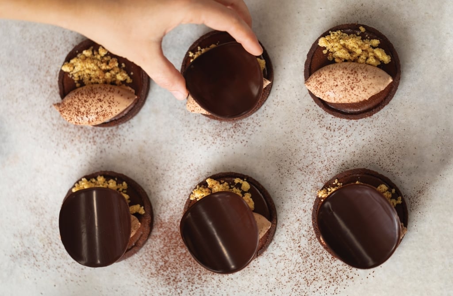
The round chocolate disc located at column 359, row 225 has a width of 7 cm.
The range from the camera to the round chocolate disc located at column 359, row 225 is 45 cm.
